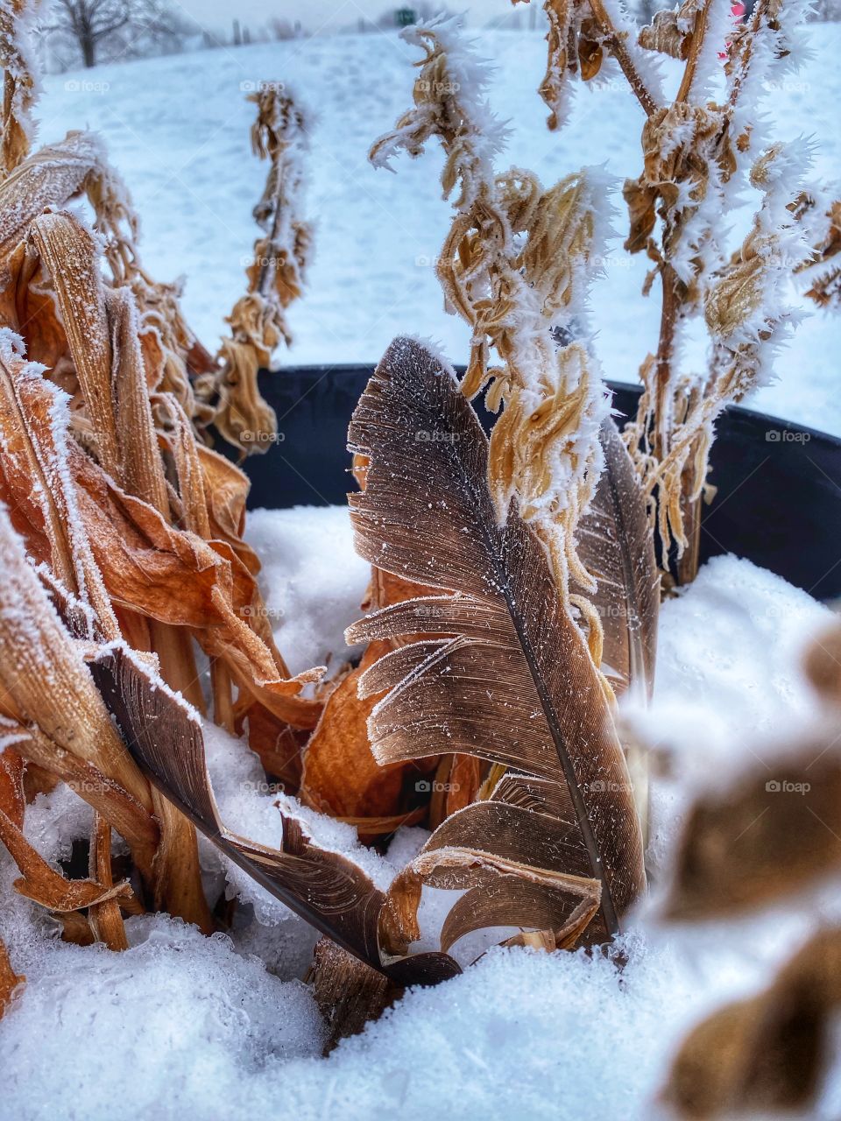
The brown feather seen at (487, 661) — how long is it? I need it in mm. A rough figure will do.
205 millimetres.
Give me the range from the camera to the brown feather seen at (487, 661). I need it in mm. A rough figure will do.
408 millimetres.
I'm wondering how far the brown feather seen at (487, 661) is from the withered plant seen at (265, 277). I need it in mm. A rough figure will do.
309 millimetres.
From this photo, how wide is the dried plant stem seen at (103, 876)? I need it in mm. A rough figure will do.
11 millimetres.
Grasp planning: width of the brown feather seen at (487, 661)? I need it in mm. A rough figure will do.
76 millimetres.
